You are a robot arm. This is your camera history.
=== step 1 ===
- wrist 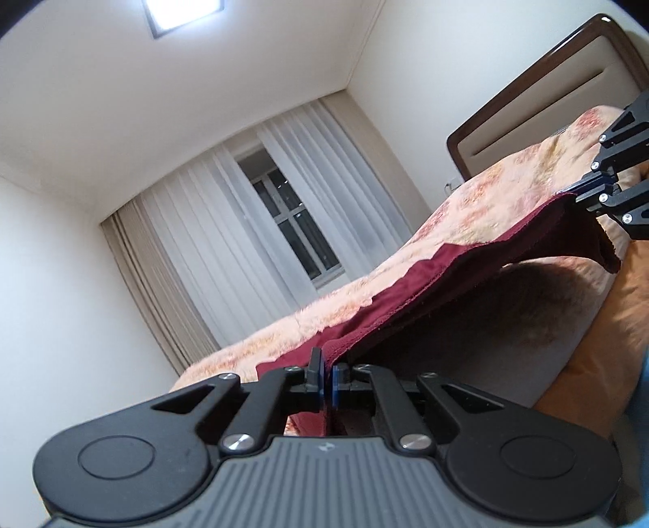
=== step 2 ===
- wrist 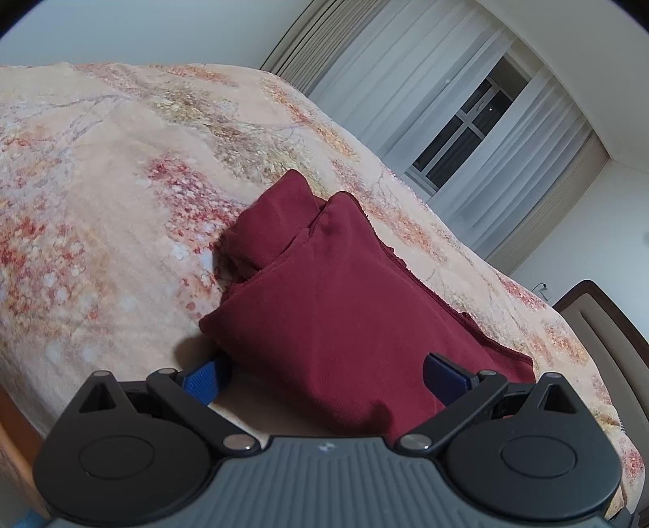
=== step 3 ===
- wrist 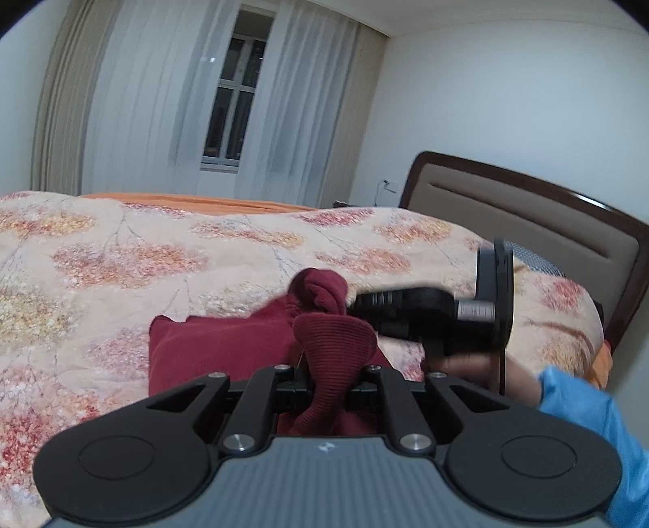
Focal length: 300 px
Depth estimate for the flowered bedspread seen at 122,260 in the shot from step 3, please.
The camera sees the flowered bedspread seen at 122,260 in the shot from step 3 at a depth of 0.45 meters.

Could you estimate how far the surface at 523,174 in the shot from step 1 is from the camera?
The surface at 523,174 in the shot from step 1 sits 0.81 meters from the camera.

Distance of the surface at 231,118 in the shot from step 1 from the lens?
The surface at 231,118 in the shot from step 1 sits 2.65 meters from the camera.

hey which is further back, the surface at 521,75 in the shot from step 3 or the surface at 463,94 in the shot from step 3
Out of the surface at 521,75 in the shot from step 3 and the surface at 463,94 in the shot from step 3, the one further from the camera is the surface at 463,94 in the shot from step 3.

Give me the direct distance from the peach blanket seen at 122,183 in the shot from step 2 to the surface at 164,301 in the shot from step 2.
The actual distance between the peach blanket seen at 122,183 in the shot from step 2 and the surface at 164,301 in the shot from step 2 is close to 0.09 meters.

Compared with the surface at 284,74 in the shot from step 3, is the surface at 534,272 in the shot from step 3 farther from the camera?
No.

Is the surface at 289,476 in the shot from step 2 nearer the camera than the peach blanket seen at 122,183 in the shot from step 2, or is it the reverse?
In the comparison between the surface at 289,476 in the shot from step 2 and the peach blanket seen at 122,183 in the shot from step 2, the closer to the camera is the surface at 289,476 in the shot from step 2.

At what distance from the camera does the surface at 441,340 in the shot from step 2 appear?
Along the camera's viewing axis, the surface at 441,340 in the shot from step 2 is 0.26 meters out.

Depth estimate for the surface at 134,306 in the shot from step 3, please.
Looking through the camera, the surface at 134,306 in the shot from step 3 is about 0.36 meters away.

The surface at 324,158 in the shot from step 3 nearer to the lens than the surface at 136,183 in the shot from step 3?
No.

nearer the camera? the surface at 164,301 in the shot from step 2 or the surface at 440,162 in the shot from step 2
Out of the surface at 164,301 in the shot from step 2 and the surface at 440,162 in the shot from step 2, closest to the camera is the surface at 164,301 in the shot from step 2.

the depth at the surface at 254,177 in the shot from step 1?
The surface at 254,177 in the shot from step 1 is at a depth of 3.59 meters.

